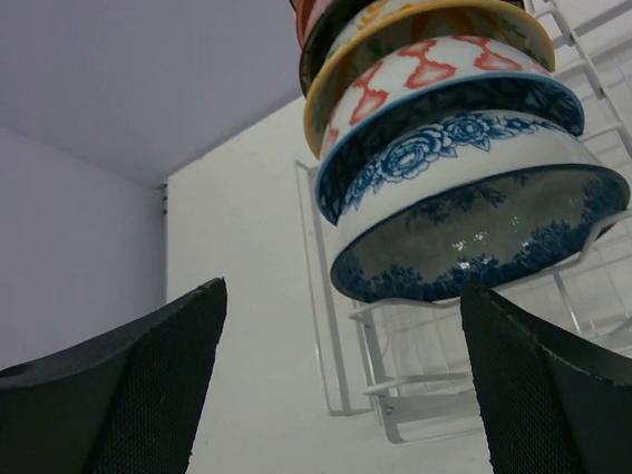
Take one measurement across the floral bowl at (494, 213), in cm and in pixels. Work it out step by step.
Real size ≈ 9.1 cm
Opposite edges: (339, 235), (604, 167)
Size in pixels = sqrt((604 - 339)^2 + (235 - 167)^2) = 274 px
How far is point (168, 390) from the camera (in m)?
0.106
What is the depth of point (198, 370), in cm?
12.4
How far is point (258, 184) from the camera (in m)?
0.676
